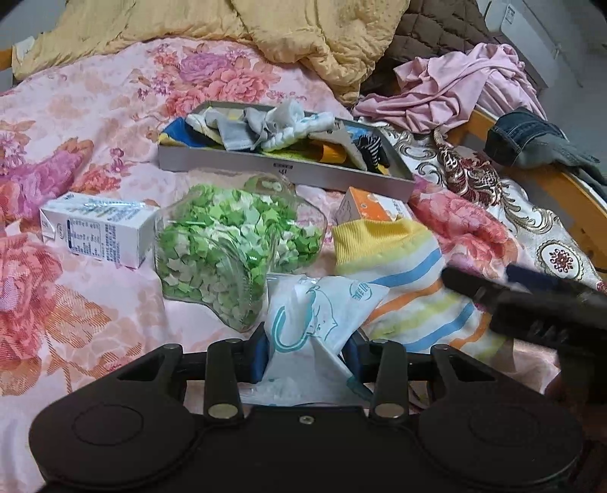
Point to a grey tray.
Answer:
(288, 176)

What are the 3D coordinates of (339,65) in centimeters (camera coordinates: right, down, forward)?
(8.8, -53.4, 63.6)

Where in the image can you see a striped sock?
(402, 272)

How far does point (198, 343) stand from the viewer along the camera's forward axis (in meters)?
0.188

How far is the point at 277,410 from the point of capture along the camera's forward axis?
2.43 inches

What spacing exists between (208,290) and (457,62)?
2.562ft

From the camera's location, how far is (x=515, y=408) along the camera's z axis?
0.050 metres

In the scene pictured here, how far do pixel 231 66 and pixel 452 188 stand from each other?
58.6 cm

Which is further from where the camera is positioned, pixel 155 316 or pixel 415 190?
pixel 415 190

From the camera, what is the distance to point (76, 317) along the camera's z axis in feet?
0.457

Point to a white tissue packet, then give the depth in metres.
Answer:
[315,314], 0.124 metres

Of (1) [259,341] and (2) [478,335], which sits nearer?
(1) [259,341]

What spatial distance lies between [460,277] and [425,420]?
0.448ft

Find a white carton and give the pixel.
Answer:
(94, 233)

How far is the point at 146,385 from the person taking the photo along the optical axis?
0.064 metres

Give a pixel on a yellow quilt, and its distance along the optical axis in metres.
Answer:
[265, 30], 0.562 metres

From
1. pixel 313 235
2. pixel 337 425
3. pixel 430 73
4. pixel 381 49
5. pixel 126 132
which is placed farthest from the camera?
pixel 381 49

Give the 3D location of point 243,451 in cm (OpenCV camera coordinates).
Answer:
(-1.3, 3.8, 4.7)

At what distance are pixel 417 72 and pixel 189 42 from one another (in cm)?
61.2

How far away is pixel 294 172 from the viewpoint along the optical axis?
0.350 meters

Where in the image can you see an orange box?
[369,206]

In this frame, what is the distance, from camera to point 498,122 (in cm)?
40.3

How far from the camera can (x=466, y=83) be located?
0.494 metres
